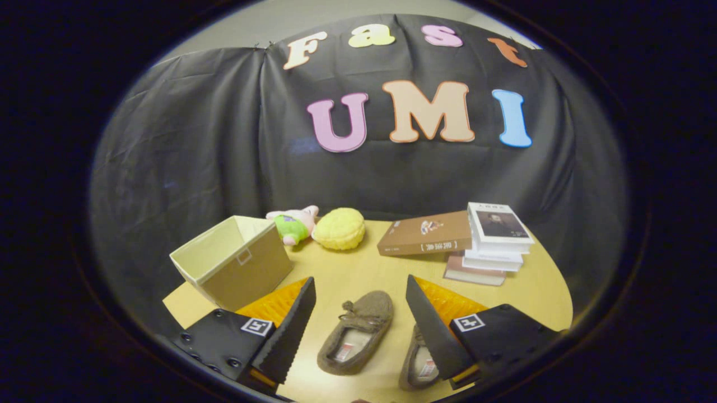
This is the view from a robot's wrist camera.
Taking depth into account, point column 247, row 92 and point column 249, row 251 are one thousand thirty-four millimetres apart.
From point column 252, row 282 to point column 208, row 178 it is six hundred eighty-six millimetres.
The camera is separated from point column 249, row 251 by three hundred thirty-seven millimetres.
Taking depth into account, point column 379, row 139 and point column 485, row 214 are five hundred thirty-one millimetres apart.
